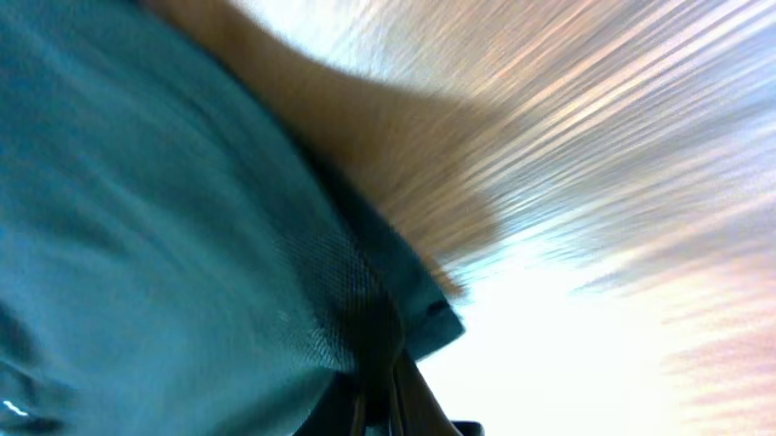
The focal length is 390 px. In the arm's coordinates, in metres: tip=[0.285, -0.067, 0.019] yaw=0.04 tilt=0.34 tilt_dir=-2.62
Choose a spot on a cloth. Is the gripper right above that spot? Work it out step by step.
Cloth: pixel (211, 280)
Spot straight below the gripper: (414, 278)
Gap right in the image ~ -0.072 m
Gap up in the image ~ -0.014 m
Image right, in the arm's axes = (cos(yaw), sin(yaw)) = (cos(0.04), sin(0.04)) = (0.999, 0.040)
Image up, in the arm's axes = (-sin(yaw), cos(yaw)) = (-0.040, 0.999)
Move = gap right * image right + gap up * image up = -0.072 * (0.999, 0.040) + (-0.014) * (-0.040, 0.999) = (-0.071, -0.017) m
Goal = tip + move = (0.285, -0.067) + (-0.071, -0.017) = (0.214, -0.084) m
Distance to move = sqrt((-0.071)**2 + (-0.017)**2) = 0.073 m
Lined up (within 0.02 m)? 0.073 >= 0.02, so no
